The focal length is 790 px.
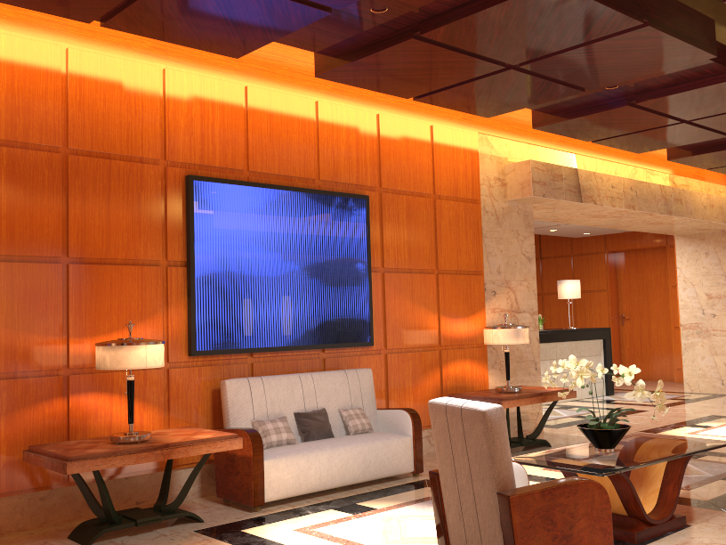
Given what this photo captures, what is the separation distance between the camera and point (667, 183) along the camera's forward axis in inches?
477

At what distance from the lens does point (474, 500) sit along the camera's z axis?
3.81 metres

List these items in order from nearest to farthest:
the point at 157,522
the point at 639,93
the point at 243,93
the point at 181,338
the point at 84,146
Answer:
the point at 157,522 < the point at 84,146 < the point at 181,338 < the point at 243,93 < the point at 639,93

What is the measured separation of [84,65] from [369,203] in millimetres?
3014

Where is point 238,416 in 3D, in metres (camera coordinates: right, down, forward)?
(-0.98, 1.13, 6.18)

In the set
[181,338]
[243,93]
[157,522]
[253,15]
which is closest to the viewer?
[253,15]

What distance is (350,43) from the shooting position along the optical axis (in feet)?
18.7

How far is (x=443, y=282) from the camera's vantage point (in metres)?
8.39

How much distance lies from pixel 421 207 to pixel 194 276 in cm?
287

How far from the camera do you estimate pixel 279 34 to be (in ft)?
17.1

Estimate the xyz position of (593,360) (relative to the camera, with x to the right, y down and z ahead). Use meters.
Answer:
(3.85, 1.46, 13.34)

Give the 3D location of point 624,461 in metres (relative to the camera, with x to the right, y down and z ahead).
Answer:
(1.55, 1.12, 4.74)

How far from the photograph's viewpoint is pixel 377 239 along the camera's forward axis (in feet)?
25.5

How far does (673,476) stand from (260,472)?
9.23ft

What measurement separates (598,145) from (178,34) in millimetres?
7172

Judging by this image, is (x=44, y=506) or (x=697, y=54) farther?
(x=697, y=54)

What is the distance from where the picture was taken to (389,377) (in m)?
7.75

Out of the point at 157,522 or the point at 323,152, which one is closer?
the point at 157,522

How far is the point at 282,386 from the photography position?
6.52 metres

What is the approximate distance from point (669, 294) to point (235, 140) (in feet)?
37.9

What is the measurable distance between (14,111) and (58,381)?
192cm

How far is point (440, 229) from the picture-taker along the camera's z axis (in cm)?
842
